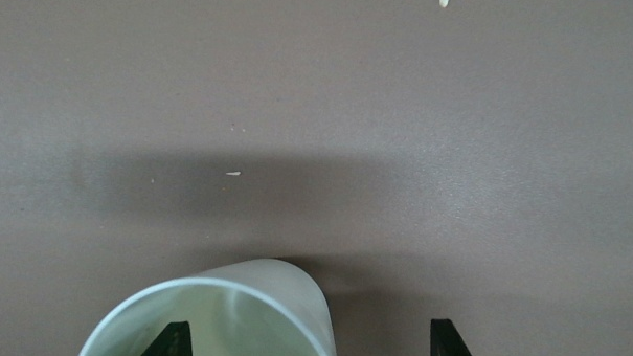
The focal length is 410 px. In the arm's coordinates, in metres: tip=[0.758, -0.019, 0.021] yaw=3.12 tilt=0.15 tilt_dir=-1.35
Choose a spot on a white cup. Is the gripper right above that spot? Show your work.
White cup: at (256, 315)
Where the gripper would land: (315, 309)
Gap right in the picture: about -0.028 m
Gap up in the picture: about -0.003 m
Picture right, in the arm's axes = (cos(yaw), sin(yaw)) = (cos(3.12), sin(3.12)) = (-1.000, 0.022)
Picture up, in the arm's axes = (-sin(yaw), cos(yaw)) = (-0.022, -1.000)
Move = gap right * picture right + gap up * picture up = -0.028 * (-1.000, 0.022) + (-0.003) * (-0.022, -1.000) = (0.028, 0.002) m
Goal = tip + move = (0.758, -0.019) + (0.028, 0.002) = (0.786, -0.017) m
Distance to move = sqrt(0.028^2 + 0.002^2) = 0.028 m
Lined up (within 0.02 m)? 0.028 >= 0.02, so no
